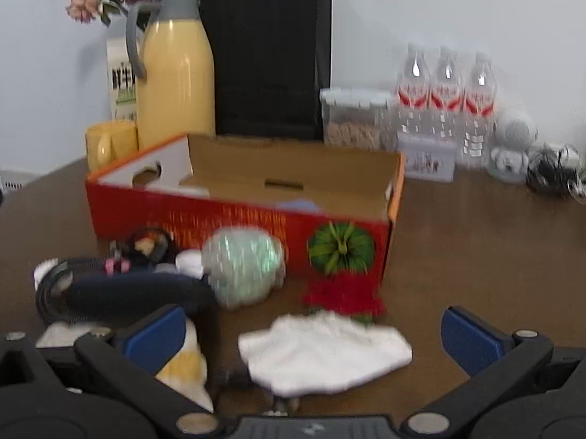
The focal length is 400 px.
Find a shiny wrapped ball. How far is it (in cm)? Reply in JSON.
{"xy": [243, 265], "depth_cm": 29.9}
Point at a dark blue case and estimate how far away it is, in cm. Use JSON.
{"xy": [140, 291], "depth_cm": 18.6}
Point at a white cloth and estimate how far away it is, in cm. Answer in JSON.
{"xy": [325, 355], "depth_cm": 24.7}
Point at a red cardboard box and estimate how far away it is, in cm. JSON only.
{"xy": [182, 215], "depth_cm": 36.1}
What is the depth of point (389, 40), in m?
0.701
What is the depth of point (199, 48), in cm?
58.6
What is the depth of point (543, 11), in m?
0.594
